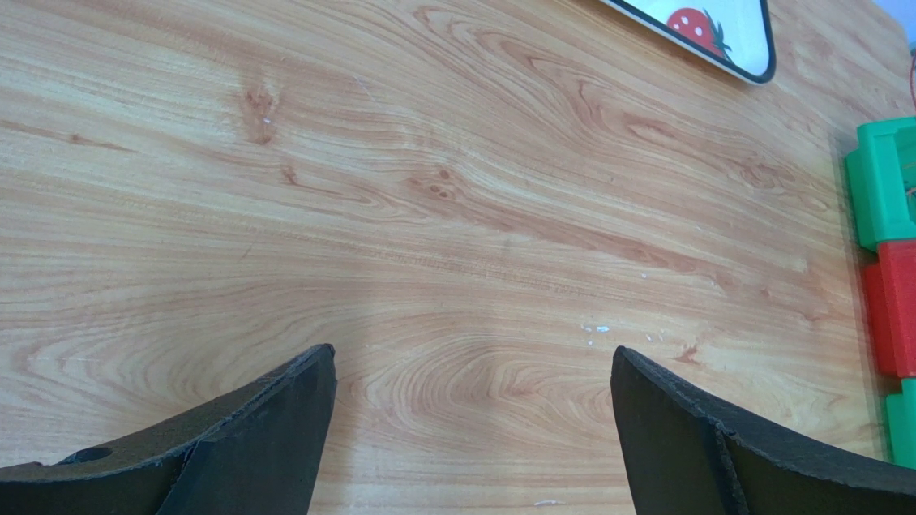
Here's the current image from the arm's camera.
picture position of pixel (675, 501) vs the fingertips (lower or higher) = lower
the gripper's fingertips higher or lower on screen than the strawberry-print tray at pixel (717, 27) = lower
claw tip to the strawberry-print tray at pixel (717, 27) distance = 44.0 cm
